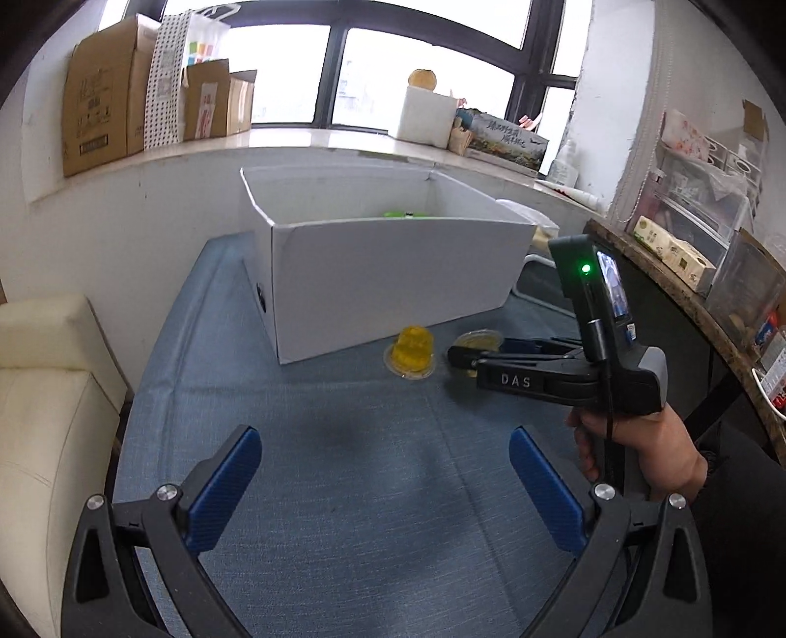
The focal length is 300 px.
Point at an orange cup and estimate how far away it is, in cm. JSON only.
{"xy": [411, 350], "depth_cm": 25.0}
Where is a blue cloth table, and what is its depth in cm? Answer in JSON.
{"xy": [354, 466], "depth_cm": 18.9}
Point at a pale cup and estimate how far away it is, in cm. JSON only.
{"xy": [479, 338], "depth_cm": 25.0}
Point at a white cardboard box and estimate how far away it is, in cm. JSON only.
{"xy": [393, 274], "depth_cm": 23.8}
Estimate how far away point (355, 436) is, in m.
0.206
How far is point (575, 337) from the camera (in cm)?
36.0
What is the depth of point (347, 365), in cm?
25.5
